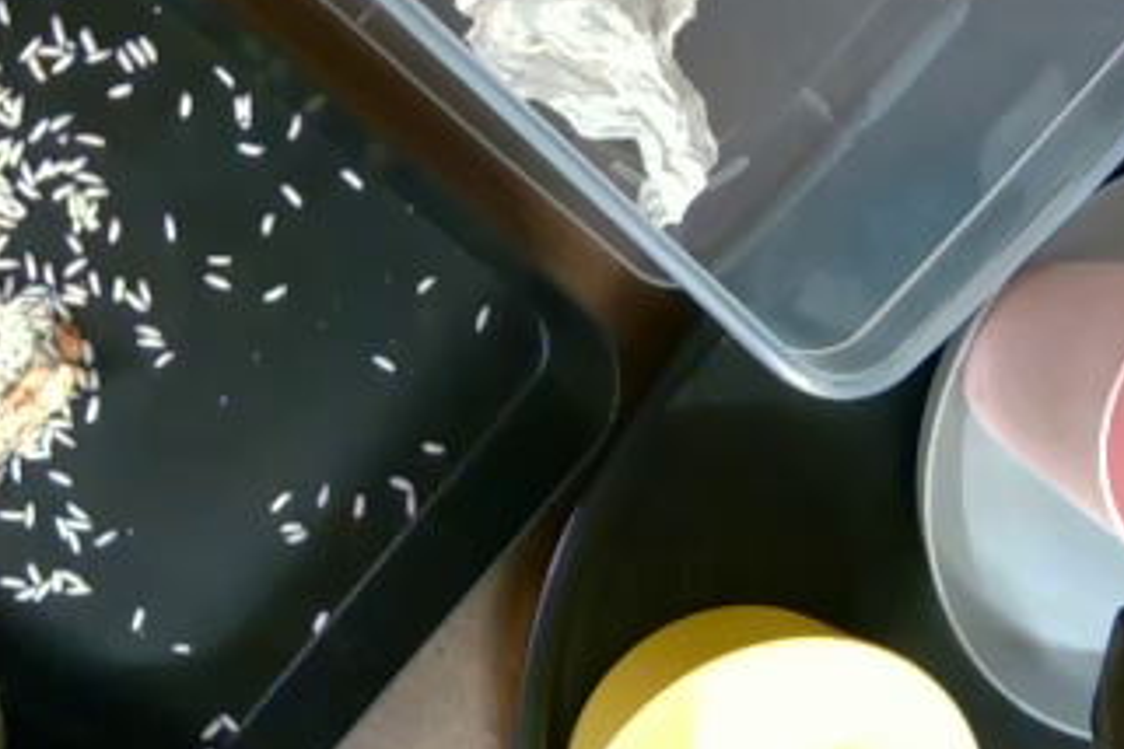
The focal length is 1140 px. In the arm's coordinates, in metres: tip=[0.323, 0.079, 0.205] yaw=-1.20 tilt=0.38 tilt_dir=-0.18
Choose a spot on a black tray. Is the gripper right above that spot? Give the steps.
Black tray: pixel (267, 414)
Spot straight below the gripper: (390, 293)
Error right in the picture ≈ -0.033 m
Error up in the picture ≈ -0.031 m
Picture right, in the arm's axes = (cos(yaw), sin(yaw)) = (cos(-1.20), sin(-1.20)) = (0.362, -0.932)
Picture up, in the arm's axes = (-sin(yaw), cos(yaw)) = (0.932, 0.362)
Move = error right × picture right + error up × picture up = -0.033 × (0.362, -0.932) + (-0.031) × (0.932, 0.362) = (-0.041, 0.020) m
Goal = tip + move = (0.323, 0.079) + (-0.041, 0.020) = (0.282, 0.099) m
Length of the move = √((-0.041)² + 0.020²) = 0.046 m
Lined up (within 0.02 m)? 0.046 ≥ 0.02, so no
